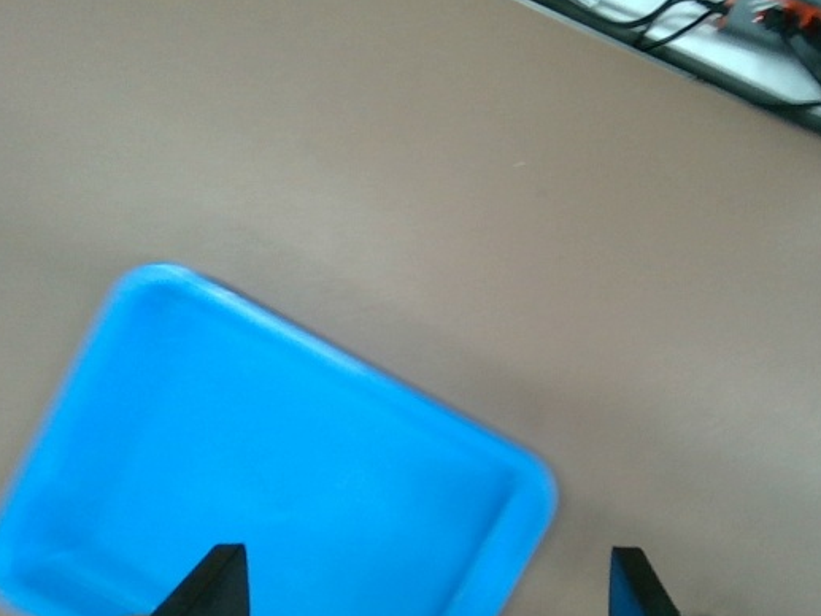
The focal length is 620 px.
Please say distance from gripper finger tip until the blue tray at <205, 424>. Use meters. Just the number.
0.333

